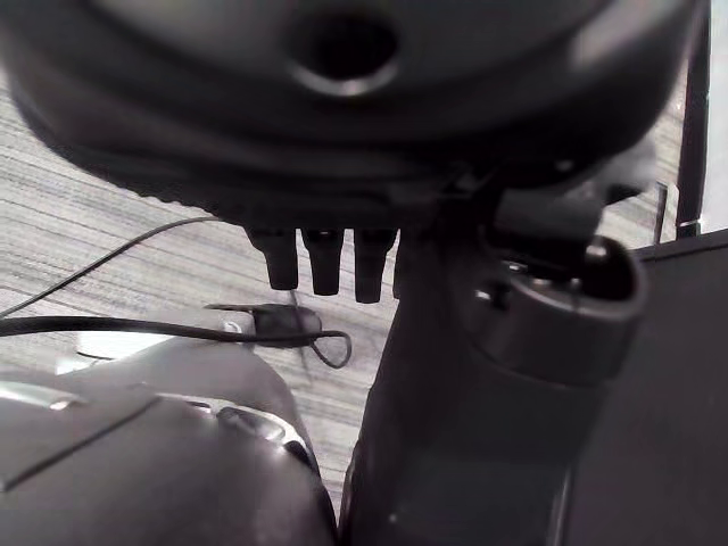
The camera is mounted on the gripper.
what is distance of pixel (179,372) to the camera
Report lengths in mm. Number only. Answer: 136
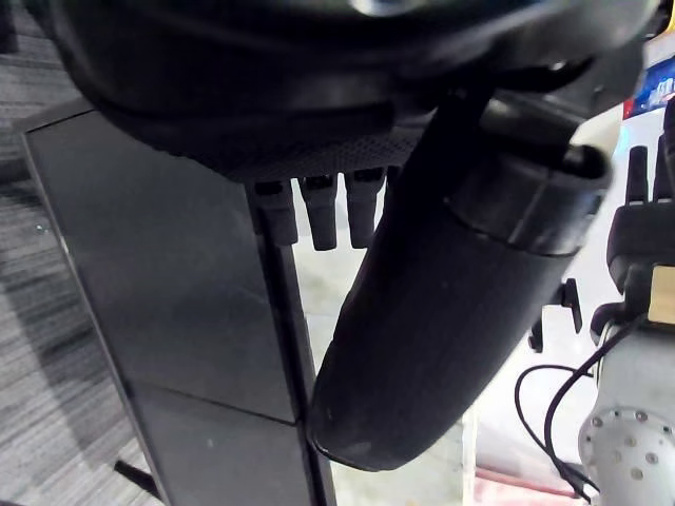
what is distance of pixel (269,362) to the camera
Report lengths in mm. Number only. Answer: 378
